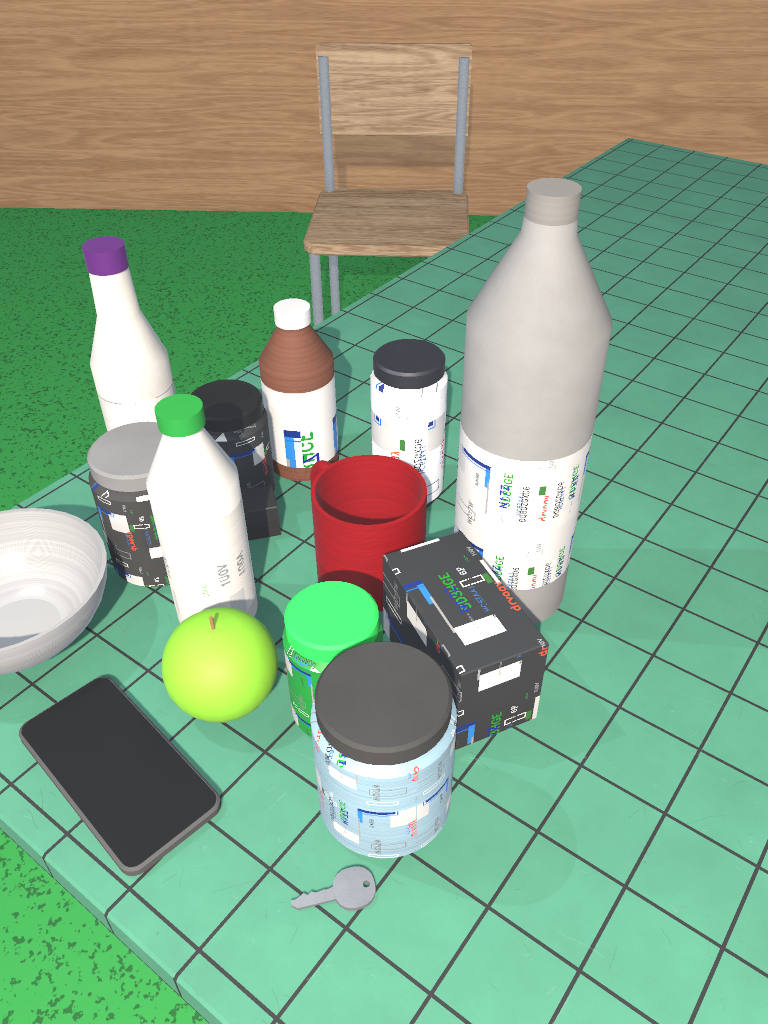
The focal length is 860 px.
Please report the distance between the lens and the bottle at pixel column 199, row 513. Answer in centimeters. Answer in JSON. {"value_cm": 55.7}
Compute the depth of the key at pixel column 342, row 891 in camera coordinates. Answer in centimeters. Answer in JSON. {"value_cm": 48.5}
What is the true 3D distance from the key at pixel column 342, row 891 to the bottle at pixel column 199, row 513 in centimeters? Answer in JSON. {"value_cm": 24.6}
Is the point at column 115, row 693 in front of the point at column 431, row 537, as seen from the camera? Answer in JSON. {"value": true}
Depth of the block at pixel column 260, row 512 from the viewer in centimeters? Answer in JSON. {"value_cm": 69.9}
Please identify which of the point at column 326, row 452 and the point at column 73, row 628 is nearest the camera. Answer in JSON. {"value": "point at column 73, row 628"}
quick check: the point at column 462, row 786 or the point at column 150, row 581 closer to cam? Answer in JSON. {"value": "point at column 462, row 786"}
The point at column 642, row 248 — depth in centimeters? Answer in JSON. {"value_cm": 116.0}
